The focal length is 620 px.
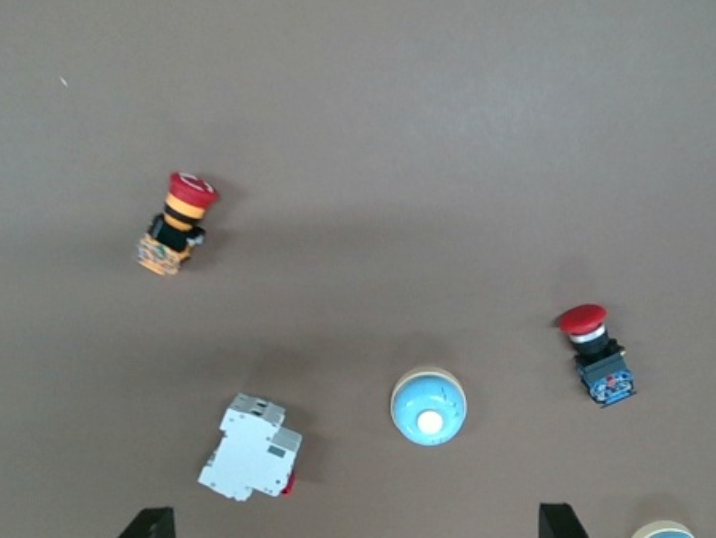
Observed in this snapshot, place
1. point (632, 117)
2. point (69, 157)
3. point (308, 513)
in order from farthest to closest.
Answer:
point (308, 513) → point (69, 157) → point (632, 117)

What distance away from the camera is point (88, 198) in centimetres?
51.7

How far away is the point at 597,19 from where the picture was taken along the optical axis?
0.46 metres

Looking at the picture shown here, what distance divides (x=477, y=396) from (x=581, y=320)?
0.11 m

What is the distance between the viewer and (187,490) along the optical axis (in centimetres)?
55.8

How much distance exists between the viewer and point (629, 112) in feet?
1.54

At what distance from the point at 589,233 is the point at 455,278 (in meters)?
0.11

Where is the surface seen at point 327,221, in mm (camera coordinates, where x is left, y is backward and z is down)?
(24, -505, -38)

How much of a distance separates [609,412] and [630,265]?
129 millimetres

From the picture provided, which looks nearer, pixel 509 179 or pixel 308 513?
pixel 509 179

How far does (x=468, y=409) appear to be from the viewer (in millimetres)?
525

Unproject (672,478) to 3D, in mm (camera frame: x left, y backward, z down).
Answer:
(-278, -520, 185)

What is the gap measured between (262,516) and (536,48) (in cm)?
46.0

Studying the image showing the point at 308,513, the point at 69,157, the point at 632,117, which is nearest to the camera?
the point at 632,117

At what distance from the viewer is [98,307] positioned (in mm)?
533

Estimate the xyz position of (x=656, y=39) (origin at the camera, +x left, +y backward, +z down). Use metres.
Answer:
(-0.227, -0.460, -0.175)

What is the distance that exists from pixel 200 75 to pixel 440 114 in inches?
7.47

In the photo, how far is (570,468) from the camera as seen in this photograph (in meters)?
0.53

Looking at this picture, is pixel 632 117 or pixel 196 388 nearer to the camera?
pixel 632 117

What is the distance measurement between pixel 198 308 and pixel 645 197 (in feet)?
1.24

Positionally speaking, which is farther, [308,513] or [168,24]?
[308,513]

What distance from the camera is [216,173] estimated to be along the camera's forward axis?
505 millimetres

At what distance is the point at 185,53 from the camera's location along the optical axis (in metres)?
0.49
